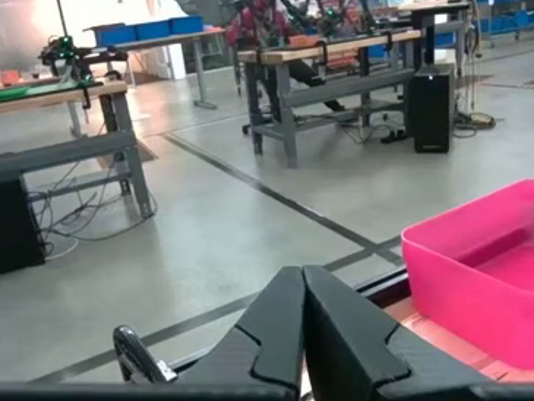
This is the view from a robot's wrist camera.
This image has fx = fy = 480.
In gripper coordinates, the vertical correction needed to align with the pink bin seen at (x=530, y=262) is 14.3 centimetres down.
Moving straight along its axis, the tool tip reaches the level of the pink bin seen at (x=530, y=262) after 29.7 centimetres.
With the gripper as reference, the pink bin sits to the right.
